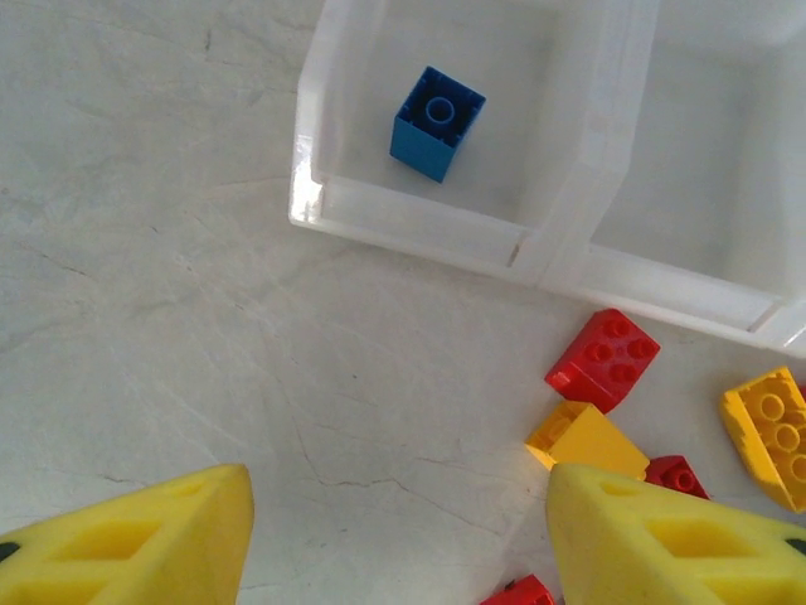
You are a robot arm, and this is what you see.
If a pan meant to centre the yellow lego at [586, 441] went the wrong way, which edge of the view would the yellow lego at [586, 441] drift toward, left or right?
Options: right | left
right
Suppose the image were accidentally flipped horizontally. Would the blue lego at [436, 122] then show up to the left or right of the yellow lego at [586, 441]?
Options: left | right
right
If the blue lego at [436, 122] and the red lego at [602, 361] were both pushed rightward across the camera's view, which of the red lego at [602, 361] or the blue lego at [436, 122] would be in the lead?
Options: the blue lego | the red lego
the red lego
